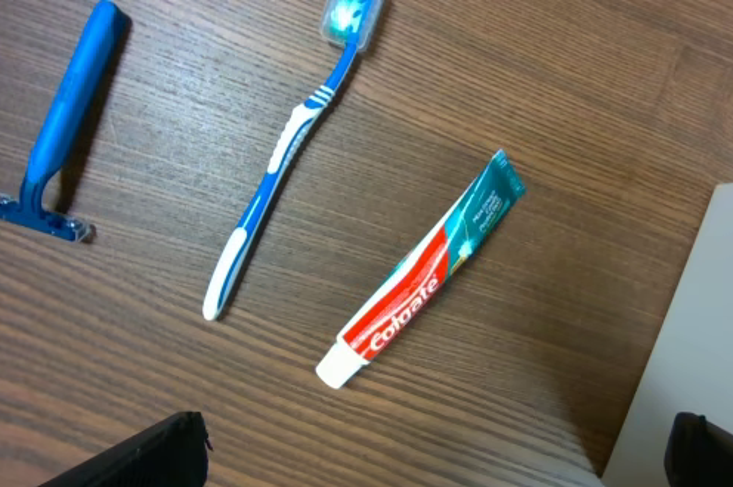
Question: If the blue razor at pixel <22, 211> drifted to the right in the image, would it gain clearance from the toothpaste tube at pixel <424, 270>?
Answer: No.

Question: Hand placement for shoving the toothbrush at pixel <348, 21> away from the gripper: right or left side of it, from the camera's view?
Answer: Right.

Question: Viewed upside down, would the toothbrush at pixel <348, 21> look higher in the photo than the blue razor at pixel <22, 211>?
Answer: No.

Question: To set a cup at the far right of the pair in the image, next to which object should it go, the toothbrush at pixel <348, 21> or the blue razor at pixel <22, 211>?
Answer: The toothbrush.

